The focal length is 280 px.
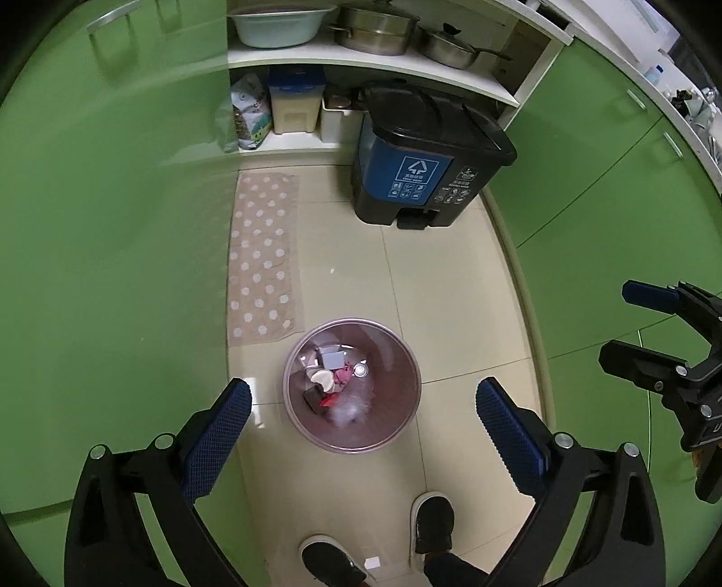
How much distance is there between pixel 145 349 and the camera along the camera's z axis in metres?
0.230

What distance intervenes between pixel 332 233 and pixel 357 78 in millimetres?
538

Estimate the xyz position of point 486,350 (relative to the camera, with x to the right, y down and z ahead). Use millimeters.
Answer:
(371, 133, 779)

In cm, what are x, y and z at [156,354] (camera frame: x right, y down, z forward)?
(-24.2, 5.6, 25.5)

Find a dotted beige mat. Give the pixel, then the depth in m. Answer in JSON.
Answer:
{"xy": [264, 258], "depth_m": 0.735}

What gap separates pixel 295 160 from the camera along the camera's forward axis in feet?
2.766

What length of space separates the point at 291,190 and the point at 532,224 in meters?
0.794

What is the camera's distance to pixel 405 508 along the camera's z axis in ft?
1.926

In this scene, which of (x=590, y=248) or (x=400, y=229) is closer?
(x=590, y=248)

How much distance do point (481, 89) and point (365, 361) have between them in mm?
864

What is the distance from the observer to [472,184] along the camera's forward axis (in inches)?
26.69

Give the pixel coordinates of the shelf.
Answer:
(361,57)

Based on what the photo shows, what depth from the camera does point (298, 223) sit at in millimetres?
793

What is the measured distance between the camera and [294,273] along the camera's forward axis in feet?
2.427

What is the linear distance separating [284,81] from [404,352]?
811mm

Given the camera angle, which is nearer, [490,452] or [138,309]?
[138,309]

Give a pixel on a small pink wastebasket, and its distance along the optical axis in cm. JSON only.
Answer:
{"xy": [406, 407], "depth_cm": 42.0}

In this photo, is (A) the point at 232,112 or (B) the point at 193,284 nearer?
(B) the point at 193,284

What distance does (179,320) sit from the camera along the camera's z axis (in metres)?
0.338

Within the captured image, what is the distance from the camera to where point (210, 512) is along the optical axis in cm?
28.2
